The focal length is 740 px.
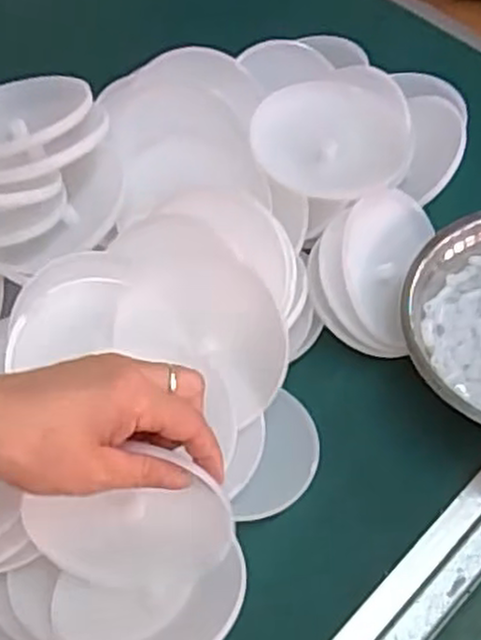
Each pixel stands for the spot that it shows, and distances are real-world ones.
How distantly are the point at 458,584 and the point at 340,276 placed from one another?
231mm

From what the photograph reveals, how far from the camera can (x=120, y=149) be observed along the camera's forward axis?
0.580 meters

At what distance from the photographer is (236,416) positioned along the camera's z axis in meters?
0.464

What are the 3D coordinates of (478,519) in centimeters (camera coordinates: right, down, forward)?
(16.4, 13.7, 48.2)

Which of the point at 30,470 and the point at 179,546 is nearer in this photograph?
the point at 30,470

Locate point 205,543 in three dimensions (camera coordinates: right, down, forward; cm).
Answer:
(-2.1, 12.9, 41.4)

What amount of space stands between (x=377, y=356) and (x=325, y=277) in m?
0.071

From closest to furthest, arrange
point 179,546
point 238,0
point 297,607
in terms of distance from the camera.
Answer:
1. point 179,546
2. point 297,607
3. point 238,0

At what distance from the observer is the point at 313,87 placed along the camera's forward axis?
22.71 inches

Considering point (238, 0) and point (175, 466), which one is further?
point (238, 0)

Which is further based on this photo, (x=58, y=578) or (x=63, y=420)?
(x=58, y=578)

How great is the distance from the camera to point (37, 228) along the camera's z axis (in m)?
0.533

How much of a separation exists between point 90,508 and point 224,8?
0.666 metres

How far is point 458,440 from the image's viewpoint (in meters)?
0.512

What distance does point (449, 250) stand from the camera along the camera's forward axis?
546mm

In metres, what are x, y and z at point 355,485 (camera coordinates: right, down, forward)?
(0.081, 0.118, 0.507)

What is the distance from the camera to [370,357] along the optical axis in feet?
1.799

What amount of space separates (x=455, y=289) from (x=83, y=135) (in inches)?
11.21

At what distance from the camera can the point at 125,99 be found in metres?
0.592

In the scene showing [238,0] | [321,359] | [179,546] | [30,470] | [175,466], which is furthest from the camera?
[238,0]

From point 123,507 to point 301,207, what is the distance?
0.239 m

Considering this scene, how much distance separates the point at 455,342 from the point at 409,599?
186 millimetres

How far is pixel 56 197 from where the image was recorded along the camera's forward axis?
0.539 meters
